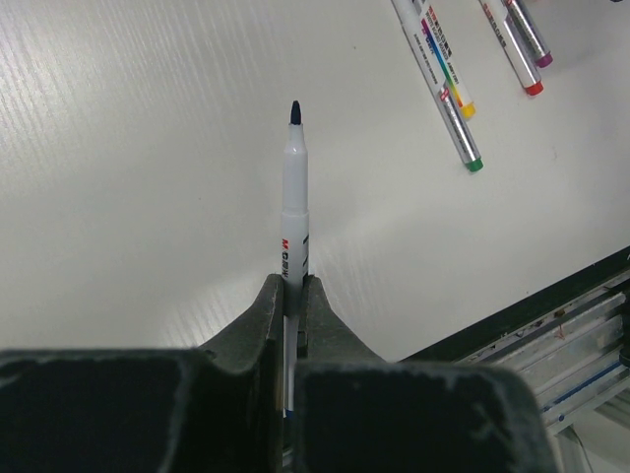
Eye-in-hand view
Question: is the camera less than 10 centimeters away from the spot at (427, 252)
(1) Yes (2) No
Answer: 2

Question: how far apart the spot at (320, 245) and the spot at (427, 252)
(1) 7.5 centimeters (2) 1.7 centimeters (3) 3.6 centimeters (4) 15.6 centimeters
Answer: 1

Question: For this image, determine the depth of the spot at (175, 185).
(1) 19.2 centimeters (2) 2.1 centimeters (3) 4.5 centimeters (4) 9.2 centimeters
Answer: 1

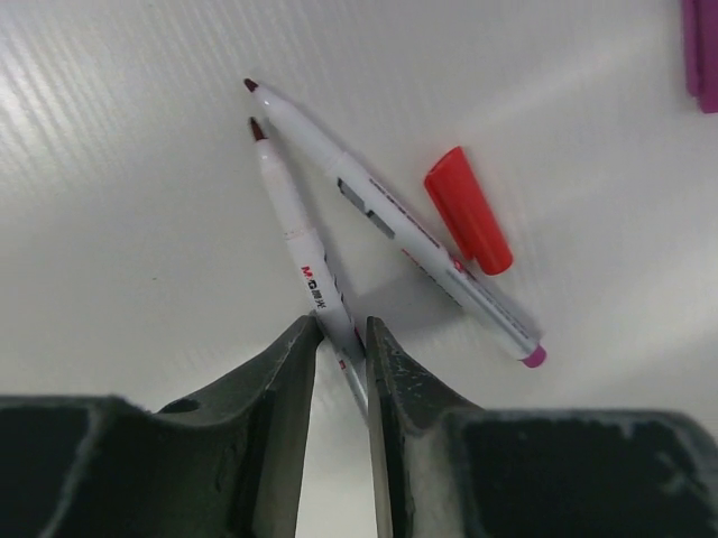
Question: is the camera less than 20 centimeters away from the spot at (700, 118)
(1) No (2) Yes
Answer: 2

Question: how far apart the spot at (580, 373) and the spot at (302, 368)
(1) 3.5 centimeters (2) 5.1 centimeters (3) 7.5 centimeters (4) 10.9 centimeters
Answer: 4

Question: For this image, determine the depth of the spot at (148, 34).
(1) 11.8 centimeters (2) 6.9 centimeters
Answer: 1

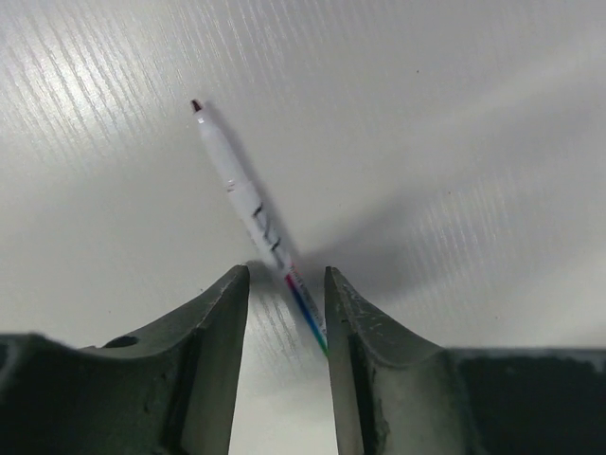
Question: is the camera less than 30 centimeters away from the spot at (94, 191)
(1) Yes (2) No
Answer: 1

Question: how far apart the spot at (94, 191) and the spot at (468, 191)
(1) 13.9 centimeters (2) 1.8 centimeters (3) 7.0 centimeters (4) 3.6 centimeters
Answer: 1

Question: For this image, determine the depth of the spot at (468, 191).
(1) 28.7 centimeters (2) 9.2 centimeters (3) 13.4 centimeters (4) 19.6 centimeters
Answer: 3

